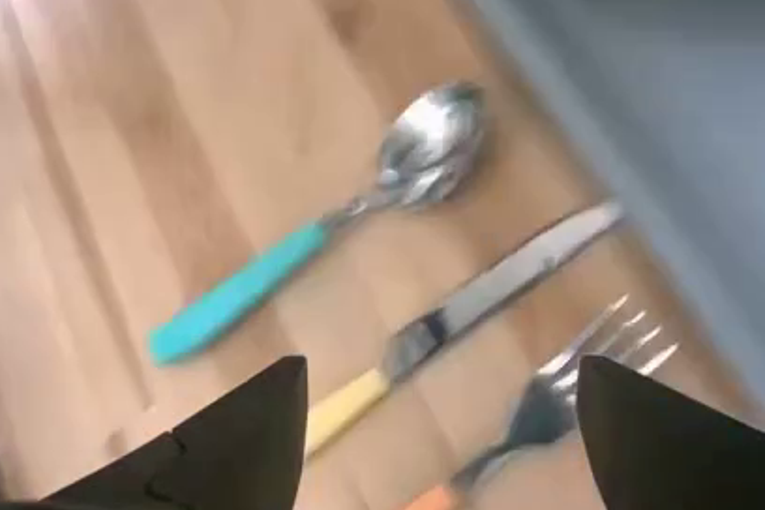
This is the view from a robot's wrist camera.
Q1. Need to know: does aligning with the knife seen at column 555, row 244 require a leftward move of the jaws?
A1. no

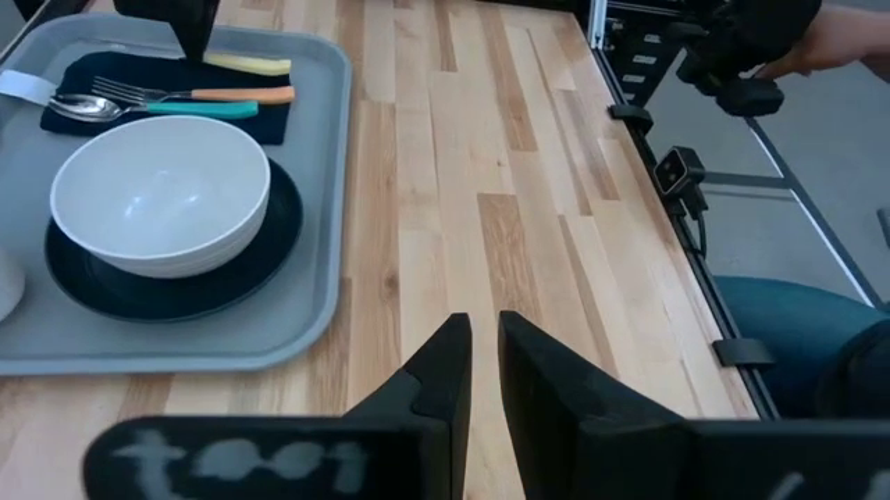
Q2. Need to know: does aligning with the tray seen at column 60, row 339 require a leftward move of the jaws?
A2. yes

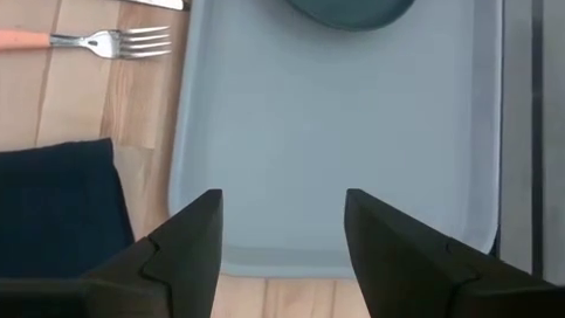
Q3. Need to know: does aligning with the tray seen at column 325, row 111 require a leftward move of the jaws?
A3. no

